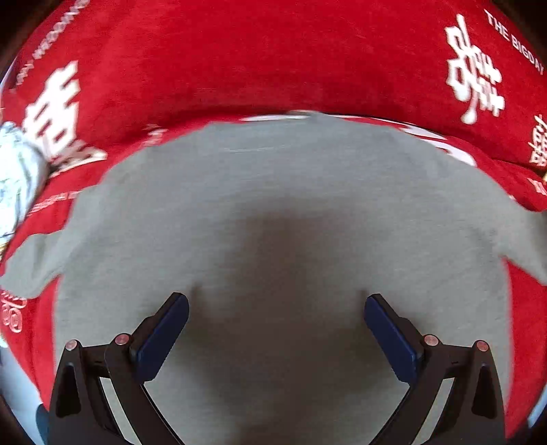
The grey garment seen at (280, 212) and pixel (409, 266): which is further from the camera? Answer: The grey garment seen at (280, 212) sits farther back.
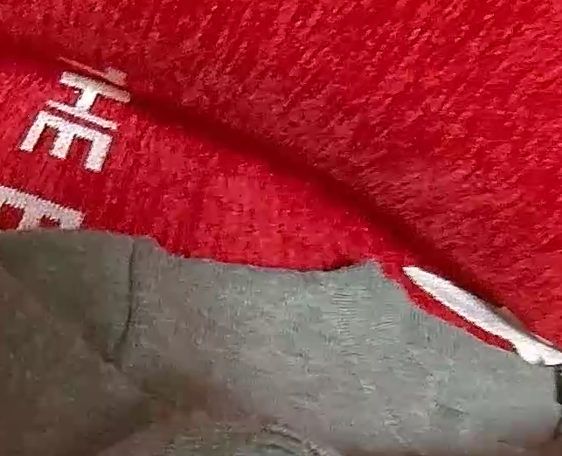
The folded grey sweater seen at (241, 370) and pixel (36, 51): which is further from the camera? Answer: Pixel (36, 51) sits farther back.
